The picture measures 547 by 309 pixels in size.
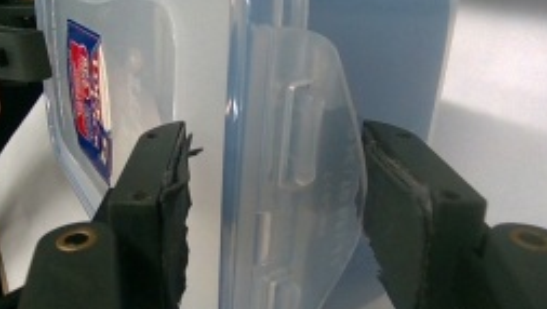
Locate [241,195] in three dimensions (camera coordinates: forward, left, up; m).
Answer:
(0.086, 0.006, -0.007)

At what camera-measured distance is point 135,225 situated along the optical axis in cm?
6.9

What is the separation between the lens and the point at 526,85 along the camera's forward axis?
16.1 centimetres

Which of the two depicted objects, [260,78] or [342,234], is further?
[342,234]

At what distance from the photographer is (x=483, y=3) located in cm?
18.3

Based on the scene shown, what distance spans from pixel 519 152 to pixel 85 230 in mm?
136

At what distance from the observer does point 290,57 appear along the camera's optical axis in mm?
80

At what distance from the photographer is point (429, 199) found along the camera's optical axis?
0.07 m

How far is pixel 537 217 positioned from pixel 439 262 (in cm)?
8.5

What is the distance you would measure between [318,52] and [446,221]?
0.04 metres

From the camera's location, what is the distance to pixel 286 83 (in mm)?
81

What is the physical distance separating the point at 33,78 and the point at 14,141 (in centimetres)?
29.1

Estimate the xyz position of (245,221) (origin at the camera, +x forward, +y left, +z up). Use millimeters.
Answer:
(87, 5, -12)

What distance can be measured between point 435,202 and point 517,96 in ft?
0.36

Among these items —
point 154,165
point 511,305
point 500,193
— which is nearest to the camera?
point 511,305

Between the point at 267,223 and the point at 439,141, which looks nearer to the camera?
the point at 267,223

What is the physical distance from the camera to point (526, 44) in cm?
16.6

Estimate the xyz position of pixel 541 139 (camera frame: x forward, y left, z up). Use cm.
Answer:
(15.1, -8.2, 0.5)

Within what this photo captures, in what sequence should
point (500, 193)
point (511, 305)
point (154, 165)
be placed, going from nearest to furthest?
point (511, 305)
point (154, 165)
point (500, 193)

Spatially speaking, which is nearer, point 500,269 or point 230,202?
point 500,269

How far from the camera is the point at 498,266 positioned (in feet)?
0.22

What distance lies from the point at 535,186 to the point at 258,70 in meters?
0.11

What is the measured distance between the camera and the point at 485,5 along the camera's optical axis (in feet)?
0.60
